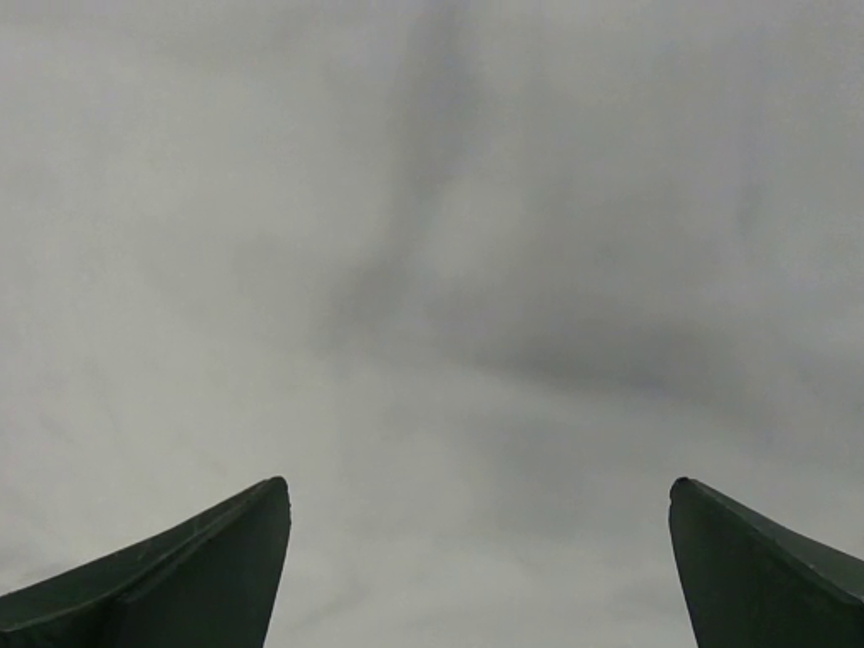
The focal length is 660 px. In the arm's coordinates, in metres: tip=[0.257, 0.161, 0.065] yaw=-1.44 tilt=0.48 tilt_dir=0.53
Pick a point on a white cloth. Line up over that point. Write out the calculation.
White cloth: pixel (473, 268)
Where the gripper would land: (516, 395)
Offset right in the image ≈ -0.012 m
Offset up in the image ≈ 0.038 m
Image right, in the arm's axes = (cos(yaw), sin(yaw)) = (cos(-1.44), sin(-1.44)) = (0.130, -0.991)
Image up, in the arm's axes = (-sin(yaw), cos(yaw)) = (0.991, 0.130)
Move = offset right × image right + offset up × image up = -0.012 × (0.130, -0.991) + 0.038 × (0.991, 0.130) = (0.036, 0.017) m
New position = tip + move = (0.257, 0.161) + (0.036, 0.017) = (0.293, 0.178) m
Length of the move = √(0.036² + 0.017²) = 0.040 m
Lined up already (within 0.02 m)? 0.040 ≥ 0.02, so no
